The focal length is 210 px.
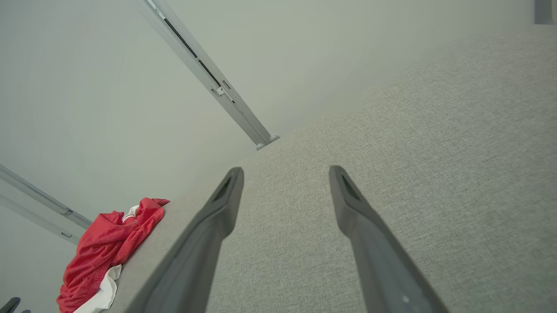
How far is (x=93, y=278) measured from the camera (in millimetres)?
421

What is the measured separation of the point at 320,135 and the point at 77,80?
2.858 feet

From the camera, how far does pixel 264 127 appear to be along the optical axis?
0.827 m

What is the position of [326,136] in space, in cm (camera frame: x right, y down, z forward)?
(8.1, -3.3, 35.8)

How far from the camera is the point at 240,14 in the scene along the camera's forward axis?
24.32 inches

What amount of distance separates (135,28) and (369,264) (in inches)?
33.37

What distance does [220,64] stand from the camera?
69.5 centimetres

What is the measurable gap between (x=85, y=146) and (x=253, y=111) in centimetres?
73.0

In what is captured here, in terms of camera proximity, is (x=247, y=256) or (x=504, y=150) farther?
(x=247, y=256)

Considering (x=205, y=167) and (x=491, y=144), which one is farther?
(x=205, y=167)

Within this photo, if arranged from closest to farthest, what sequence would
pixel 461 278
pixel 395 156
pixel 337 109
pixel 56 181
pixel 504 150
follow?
pixel 461 278, pixel 504 150, pixel 395 156, pixel 337 109, pixel 56 181

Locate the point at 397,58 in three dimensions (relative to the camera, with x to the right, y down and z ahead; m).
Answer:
(0.390, -0.320, 0.686)

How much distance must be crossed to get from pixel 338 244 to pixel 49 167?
1.304 m

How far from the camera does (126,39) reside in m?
0.651

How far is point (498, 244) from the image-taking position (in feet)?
0.476

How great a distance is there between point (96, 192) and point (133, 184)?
0.211 metres

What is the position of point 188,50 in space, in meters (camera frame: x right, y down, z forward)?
(-0.281, -0.333, 0.668)

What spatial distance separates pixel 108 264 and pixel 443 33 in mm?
1084

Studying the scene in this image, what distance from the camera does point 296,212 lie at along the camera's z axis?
27.0cm

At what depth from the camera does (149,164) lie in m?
0.926

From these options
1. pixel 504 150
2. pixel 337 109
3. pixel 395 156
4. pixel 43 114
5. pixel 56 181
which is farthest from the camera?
pixel 56 181

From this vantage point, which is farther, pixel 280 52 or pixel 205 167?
pixel 205 167

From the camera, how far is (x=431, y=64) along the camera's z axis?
1.140 feet
